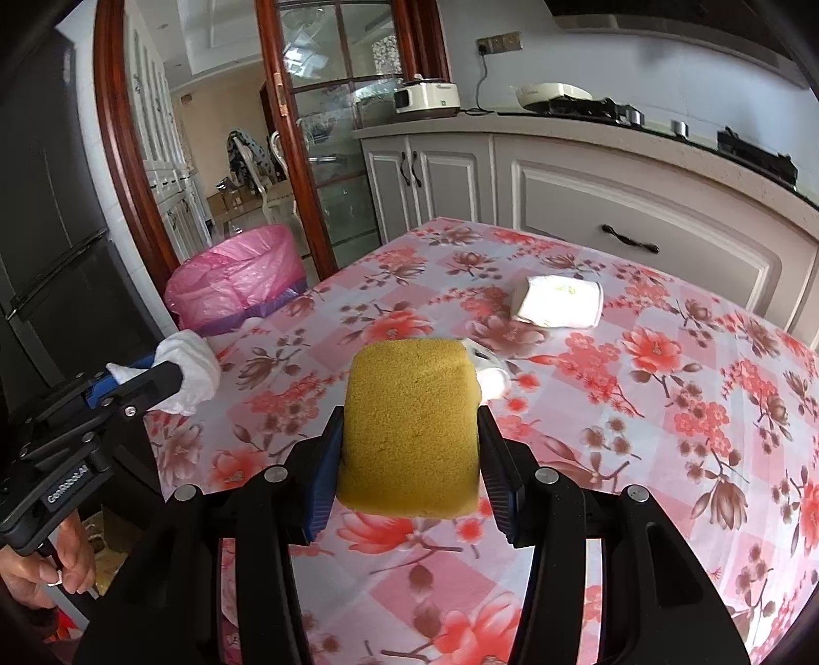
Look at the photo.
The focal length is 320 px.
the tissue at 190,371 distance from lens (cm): 16
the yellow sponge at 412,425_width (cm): 5
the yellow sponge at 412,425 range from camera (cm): 10
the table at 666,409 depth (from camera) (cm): 20
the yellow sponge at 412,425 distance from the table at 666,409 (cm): 24
